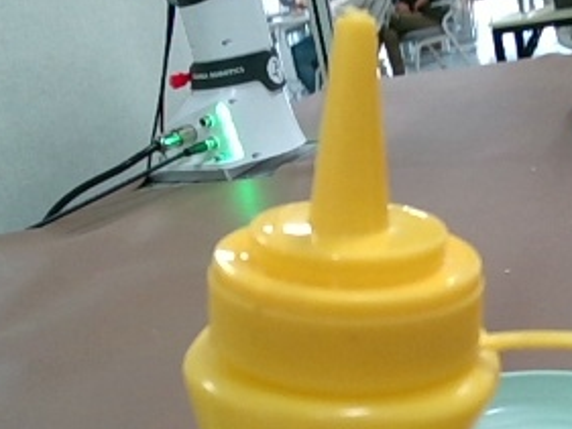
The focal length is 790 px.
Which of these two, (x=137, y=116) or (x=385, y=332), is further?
(x=137, y=116)

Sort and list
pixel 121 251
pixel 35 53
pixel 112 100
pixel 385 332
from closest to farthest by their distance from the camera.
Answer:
pixel 385 332 < pixel 121 251 < pixel 35 53 < pixel 112 100

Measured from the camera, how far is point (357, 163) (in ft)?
0.326

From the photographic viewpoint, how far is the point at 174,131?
1144mm

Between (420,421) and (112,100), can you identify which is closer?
(420,421)

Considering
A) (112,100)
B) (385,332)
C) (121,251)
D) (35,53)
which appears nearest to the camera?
(385,332)

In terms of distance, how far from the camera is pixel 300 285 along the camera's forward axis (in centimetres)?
9.7

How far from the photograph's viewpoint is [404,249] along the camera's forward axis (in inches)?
3.86

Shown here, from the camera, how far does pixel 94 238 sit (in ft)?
3.014

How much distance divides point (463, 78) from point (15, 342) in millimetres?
1084

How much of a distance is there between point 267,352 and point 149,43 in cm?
143.6

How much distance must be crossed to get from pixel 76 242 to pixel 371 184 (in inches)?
33.47

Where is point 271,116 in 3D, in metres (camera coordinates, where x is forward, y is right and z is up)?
(1.119, -0.016, 0.134)

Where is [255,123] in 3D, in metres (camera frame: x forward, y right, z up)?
(1.110, -0.038, 0.124)

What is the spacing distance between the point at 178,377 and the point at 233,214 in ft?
1.252

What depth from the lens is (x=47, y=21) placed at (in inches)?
49.92

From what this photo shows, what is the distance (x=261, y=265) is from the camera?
0.100 meters

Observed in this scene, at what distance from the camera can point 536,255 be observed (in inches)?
23.09

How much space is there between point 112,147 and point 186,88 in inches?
10.41

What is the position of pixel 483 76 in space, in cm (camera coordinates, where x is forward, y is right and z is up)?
(146.4, 37.2, 26.0)

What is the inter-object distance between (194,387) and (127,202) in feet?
3.207

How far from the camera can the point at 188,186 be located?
3.552 feet

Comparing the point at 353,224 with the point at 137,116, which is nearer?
the point at 353,224
